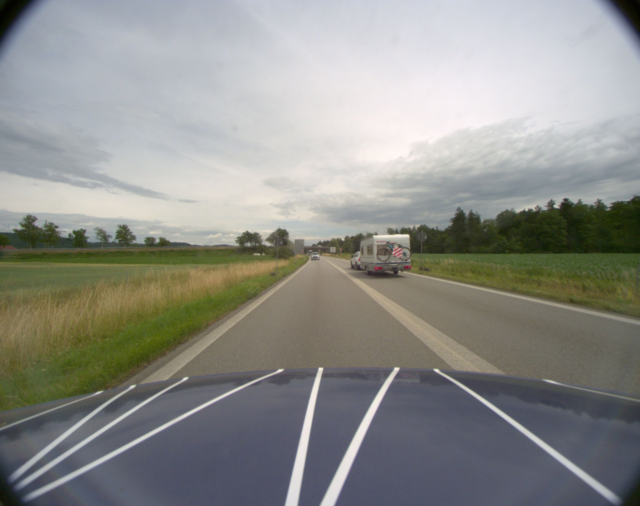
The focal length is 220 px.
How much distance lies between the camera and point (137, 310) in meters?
6.91

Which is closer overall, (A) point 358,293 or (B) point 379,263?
(A) point 358,293

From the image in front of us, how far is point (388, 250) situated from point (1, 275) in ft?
120

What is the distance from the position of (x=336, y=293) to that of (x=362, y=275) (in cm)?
707

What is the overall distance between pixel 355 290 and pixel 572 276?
1655cm

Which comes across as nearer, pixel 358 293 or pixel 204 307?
pixel 204 307

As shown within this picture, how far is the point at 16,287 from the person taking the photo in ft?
43.6

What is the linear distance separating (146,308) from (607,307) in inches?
606

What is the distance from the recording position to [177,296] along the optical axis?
329 inches

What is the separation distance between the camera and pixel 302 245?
242 ft

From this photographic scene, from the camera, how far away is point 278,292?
9911mm

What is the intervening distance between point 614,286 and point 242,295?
57.4 ft

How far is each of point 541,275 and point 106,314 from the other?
2110 centimetres

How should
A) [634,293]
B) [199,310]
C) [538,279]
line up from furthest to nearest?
[538,279] → [634,293] → [199,310]

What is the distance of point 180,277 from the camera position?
1545 cm

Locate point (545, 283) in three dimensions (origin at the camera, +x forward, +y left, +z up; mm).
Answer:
(12281, -12255, -1545)

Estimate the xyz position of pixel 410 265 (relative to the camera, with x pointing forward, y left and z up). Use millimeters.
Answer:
(10239, -4038, -446)

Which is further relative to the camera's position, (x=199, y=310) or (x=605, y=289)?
(x=605, y=289)

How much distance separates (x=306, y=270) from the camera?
21471mm

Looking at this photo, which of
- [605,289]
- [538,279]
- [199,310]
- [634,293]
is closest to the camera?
[199,310]

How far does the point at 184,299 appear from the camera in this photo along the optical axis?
861 centimetres

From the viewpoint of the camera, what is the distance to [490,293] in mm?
8232

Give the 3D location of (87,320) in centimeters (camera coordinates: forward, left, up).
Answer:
(522, 543, -151)
